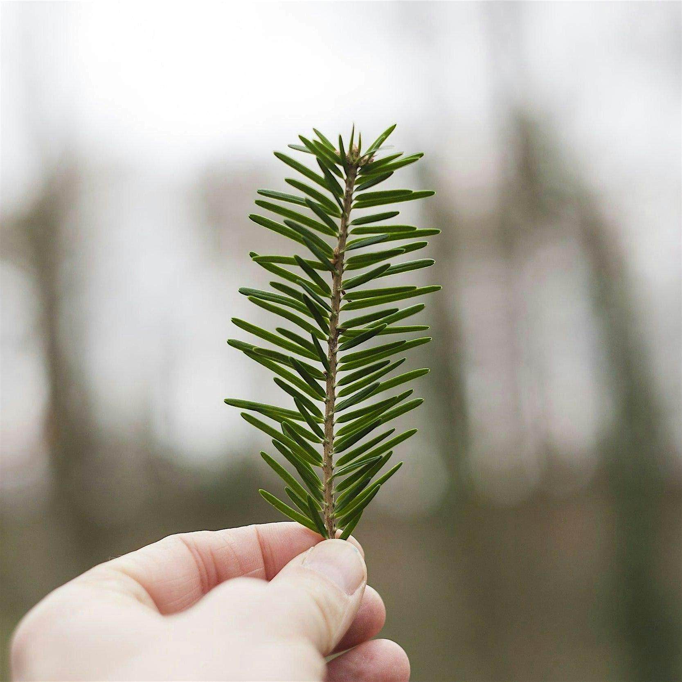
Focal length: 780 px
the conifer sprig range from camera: 22 centimetres
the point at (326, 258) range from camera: 22 centimetres
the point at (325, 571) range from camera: 23 centimetres
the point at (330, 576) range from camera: 23 centimetres
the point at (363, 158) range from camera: 22 centimetres
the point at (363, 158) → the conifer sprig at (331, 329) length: 5 centimetres
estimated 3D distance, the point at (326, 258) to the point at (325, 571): 9 centimetres
